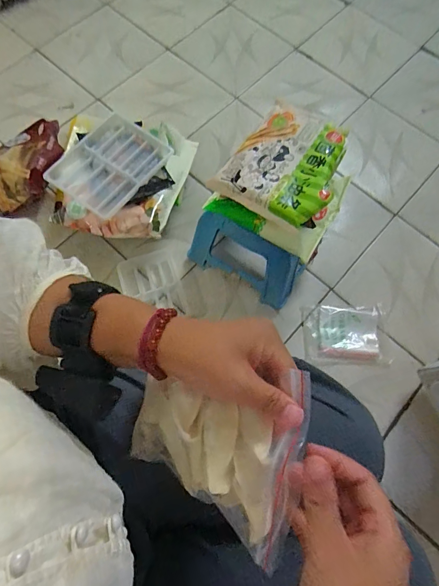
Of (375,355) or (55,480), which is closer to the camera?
(55,480)

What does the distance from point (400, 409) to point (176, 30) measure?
4.445 feet

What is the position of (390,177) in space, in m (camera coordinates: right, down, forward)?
(0.501, -0.338, 1.035)

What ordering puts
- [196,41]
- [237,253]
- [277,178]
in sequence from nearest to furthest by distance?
[277,178], [237,253], [196,41]

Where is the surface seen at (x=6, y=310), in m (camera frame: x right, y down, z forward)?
(-0.164, 0.013, 0.272)

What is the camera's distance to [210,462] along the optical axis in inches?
10.48

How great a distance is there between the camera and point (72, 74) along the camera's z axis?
112.2 centimetres

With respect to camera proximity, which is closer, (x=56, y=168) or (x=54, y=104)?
(x=56, y=168)

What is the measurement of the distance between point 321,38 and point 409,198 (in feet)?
2.189

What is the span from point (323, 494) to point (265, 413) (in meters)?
0.060

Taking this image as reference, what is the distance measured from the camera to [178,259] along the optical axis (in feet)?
3.070

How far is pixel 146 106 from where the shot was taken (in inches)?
42.37

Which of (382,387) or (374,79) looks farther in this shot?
(374,79)

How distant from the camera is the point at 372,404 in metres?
0.841

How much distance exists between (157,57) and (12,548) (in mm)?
1296

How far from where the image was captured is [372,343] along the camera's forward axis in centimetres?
87.5

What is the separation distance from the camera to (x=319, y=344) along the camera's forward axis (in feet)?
2.852

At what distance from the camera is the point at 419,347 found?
0.890 m

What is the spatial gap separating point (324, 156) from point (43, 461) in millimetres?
585

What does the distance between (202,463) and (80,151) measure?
80.1 cm

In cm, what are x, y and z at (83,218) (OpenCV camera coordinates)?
(-31.4, -17.1, 81.6)

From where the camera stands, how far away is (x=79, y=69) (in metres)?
1.130

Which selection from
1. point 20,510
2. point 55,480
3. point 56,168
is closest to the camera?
point 20,510
